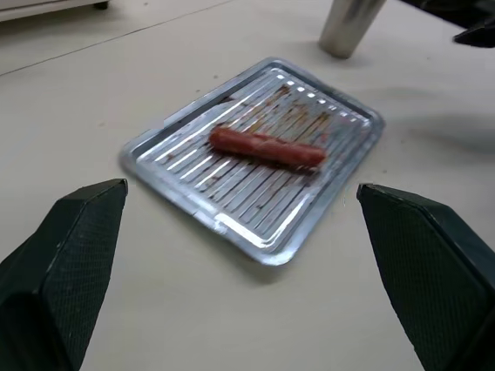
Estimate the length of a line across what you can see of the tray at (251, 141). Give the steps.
Real size ≈ 14.5 cm
Edges: (194, 101), (332, 199)
Size in pixels = sqrt((332 - 194)^2 + (199 - 101)^2) = 169 px
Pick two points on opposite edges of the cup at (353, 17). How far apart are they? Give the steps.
Real size ≈ 5.4 cm
Edges: (332, 4), (367, 26)
Size in pixels = sqrt((367 - 332)^2 + (26 - 4)^2) = 41 px
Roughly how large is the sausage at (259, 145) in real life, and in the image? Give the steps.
Real size ≈ 9.3 cm
Edges: (209, 135), (323, 159)
Size in pixels = sqrt((323 - 209)^2 + (159 - 135)^2) = 116 px
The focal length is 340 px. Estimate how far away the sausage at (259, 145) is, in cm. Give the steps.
Depth = focal length * real size / size in pixels = 340 * 9.3 / 116 = 27.3 cm
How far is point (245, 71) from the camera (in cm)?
36.5
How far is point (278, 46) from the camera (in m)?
0.427
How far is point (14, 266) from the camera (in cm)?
6.0
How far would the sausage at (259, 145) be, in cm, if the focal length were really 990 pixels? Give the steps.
Depth = focal length * real size / size in pixels = 990 * 9.3 / 116 = 79.4 cm
